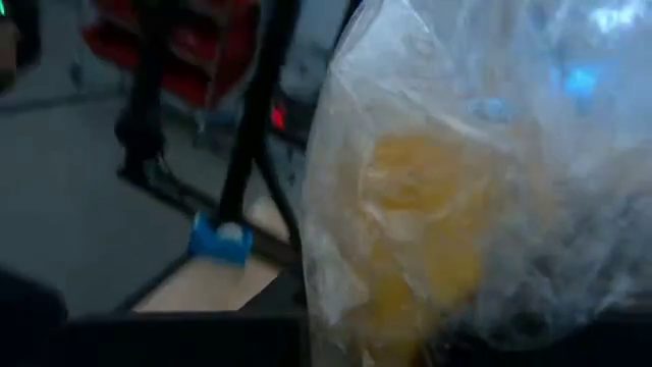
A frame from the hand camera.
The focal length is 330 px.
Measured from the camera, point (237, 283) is 0.662 meters away.
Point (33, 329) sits 0.474 meters from the camera.
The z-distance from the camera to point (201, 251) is 0.679 meters.
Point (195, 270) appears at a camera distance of 0.651 meters.
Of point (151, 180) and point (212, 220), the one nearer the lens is point (212, 220).
